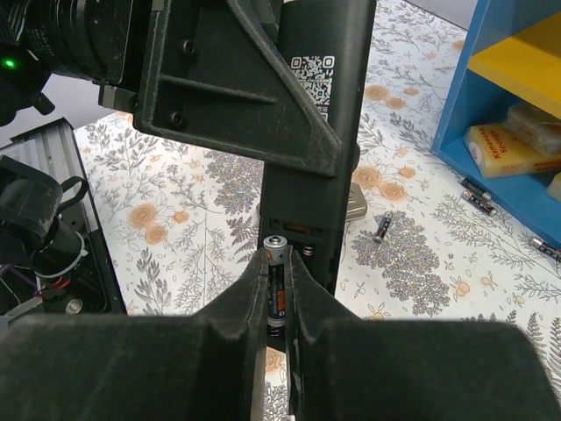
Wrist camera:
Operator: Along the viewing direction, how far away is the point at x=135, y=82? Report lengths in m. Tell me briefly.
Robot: Seen from the camera, the point at x=135, y=82 lies at a depth of 0.146 m.
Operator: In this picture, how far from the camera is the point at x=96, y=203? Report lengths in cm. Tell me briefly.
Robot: The camera sees the point at x=96, y=203 at a depth of 49.0 cm.
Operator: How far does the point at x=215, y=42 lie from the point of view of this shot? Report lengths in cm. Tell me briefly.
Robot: Along the camera's viewing axis, the point at x=215, y=42 is 14.3 cm out.
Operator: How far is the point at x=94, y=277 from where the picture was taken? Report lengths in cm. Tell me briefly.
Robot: From the lens, the point at x=94, y=277 is about 41.2 cm away.
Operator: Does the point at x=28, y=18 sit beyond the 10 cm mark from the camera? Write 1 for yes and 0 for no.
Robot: 1
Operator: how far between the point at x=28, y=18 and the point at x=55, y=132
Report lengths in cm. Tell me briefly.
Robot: Between the point at x=28, y=18 and the point at x=55, y=132, the distance is 49.2 cm.
